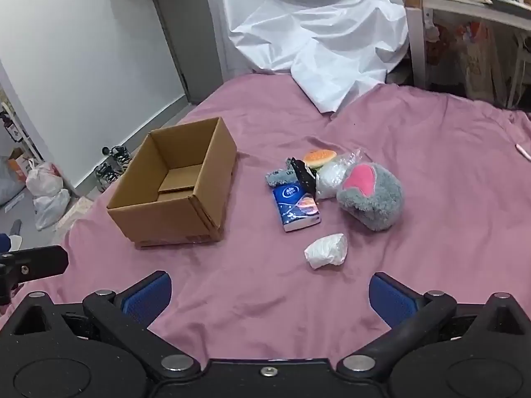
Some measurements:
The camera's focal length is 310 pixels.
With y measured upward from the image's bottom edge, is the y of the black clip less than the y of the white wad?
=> No.
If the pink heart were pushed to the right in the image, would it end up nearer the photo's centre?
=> No.
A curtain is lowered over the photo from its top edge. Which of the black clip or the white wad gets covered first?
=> The black clip.
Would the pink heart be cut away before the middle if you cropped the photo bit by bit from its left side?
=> No.
